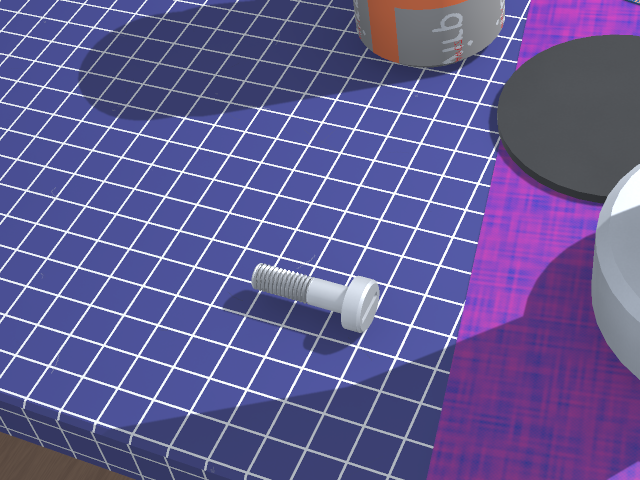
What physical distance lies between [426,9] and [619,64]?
8.3 cm

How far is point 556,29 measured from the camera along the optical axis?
0.502 meters

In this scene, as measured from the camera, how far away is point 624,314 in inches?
14.32

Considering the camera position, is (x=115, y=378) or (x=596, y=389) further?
(x=115, y=378)

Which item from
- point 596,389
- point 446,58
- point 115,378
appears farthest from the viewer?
point 446,58

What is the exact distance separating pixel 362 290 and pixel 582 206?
9.6cm

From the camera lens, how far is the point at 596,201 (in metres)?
0.433

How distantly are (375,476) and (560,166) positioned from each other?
5.75 inches

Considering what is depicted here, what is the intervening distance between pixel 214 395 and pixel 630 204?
153 millimetres

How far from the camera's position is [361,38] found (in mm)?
502

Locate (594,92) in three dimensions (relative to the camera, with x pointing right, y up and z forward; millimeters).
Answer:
(110, 59, 467)

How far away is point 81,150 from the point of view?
1.598 ft

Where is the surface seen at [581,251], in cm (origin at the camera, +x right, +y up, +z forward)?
(9.4, -0.4, 41.9)

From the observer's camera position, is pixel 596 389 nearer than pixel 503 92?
Yes

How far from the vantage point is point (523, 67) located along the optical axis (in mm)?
482

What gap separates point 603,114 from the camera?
0.458 meters

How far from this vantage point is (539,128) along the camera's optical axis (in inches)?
18.00

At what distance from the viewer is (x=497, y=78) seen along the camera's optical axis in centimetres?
48.6

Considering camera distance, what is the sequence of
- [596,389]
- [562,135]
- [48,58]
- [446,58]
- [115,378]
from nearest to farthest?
[596,389], [115,378], [562,135], [446,58], [48,58]

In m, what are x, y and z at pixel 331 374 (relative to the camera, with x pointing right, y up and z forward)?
(0.004, -0.046, 0.397)

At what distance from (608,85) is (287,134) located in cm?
13.1

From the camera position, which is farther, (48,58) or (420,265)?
(48,58)
